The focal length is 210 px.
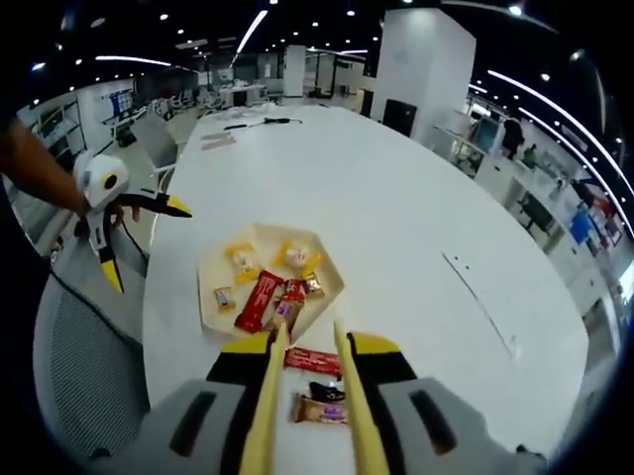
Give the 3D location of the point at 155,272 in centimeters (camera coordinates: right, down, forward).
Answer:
(-28.8, 5.6, 29.7)

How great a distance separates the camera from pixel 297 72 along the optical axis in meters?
4.234

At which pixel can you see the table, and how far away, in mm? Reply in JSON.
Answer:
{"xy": [426, 218], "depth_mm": 469}

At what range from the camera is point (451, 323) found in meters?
0.274

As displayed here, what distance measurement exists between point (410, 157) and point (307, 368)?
0.868m

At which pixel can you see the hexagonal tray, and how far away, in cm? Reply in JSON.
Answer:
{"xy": [204, 298], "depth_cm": 24.9}

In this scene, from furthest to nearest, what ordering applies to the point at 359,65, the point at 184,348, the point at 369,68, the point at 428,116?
the point at 359,65, the point at 369,68, the point at 428,116, the point at 184,348

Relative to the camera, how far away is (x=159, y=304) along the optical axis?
259 mm

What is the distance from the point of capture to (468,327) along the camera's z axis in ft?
0.874

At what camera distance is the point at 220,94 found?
3.859m

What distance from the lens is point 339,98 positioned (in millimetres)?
4848

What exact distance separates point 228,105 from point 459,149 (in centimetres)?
506.5

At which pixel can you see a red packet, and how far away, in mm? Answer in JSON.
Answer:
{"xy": [315, 358], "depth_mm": 225}

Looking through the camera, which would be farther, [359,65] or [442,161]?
[359,65]

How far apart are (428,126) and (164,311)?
3.053 metres

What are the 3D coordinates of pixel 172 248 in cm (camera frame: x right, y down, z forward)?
(-27.3, 1.3, 33.9)

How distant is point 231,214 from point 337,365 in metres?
0.355

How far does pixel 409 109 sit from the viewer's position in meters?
2.018

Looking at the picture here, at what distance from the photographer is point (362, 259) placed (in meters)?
0.360

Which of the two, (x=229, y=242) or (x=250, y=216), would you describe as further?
(x=250, y=216)
